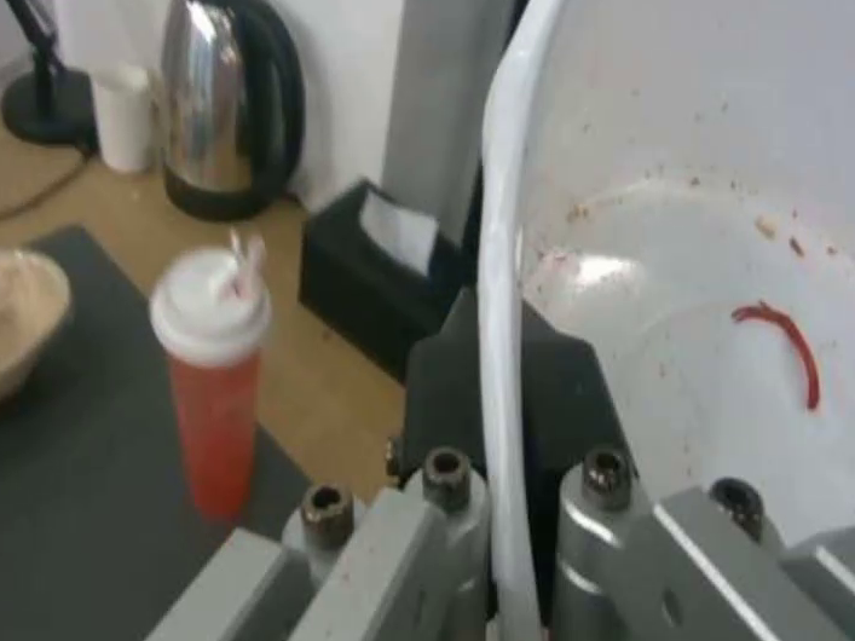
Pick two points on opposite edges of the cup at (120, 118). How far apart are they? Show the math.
Real size: about 7.0 cm
Endpoints: (97, 122), (151, 115)
Apparent size = sqrt((151 - 97)^2 + (122 - 115)^2) = 54 px
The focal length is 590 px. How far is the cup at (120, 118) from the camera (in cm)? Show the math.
Distance = focal length * real size / apparent size = 590 * 7.0 / 54 = 76.5 cm
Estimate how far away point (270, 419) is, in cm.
66.3
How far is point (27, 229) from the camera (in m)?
0.754
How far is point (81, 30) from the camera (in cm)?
117.1
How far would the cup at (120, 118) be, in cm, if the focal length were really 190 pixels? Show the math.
Distance = focal length * real size / apparent size = 190 * 7.0 / 54 = 24.6 cm
